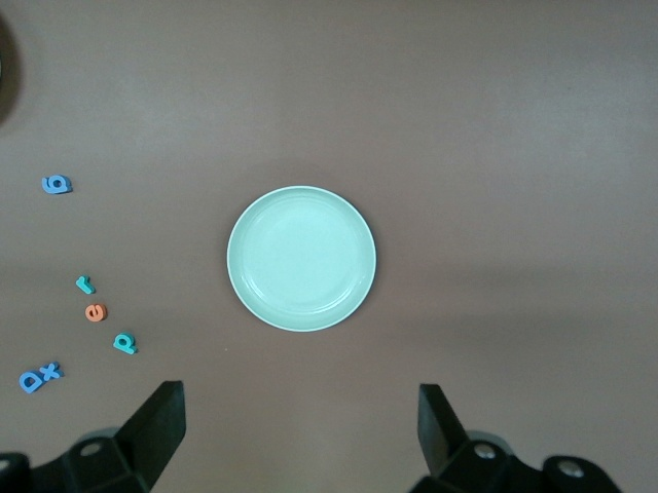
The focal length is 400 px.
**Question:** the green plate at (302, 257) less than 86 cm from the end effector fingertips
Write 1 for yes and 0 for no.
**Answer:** 1

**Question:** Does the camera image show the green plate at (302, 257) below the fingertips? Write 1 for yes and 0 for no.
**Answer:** 0

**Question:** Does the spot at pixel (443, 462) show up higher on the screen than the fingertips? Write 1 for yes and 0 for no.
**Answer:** 0

